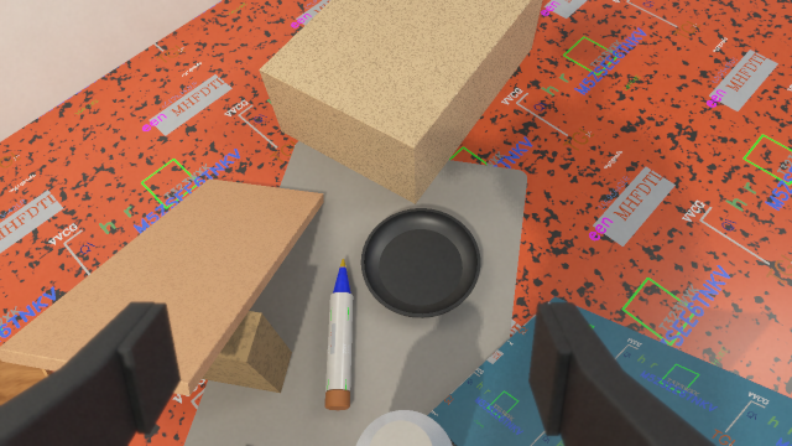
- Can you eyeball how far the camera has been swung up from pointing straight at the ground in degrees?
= 29
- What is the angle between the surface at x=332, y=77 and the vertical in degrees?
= 90
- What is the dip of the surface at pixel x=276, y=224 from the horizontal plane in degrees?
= 33
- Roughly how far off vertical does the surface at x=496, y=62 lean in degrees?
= 0
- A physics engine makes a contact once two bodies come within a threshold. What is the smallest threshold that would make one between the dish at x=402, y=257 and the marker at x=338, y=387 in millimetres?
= 12
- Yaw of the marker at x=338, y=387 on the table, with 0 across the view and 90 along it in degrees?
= 89
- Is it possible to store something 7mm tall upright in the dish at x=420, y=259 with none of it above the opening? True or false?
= True.
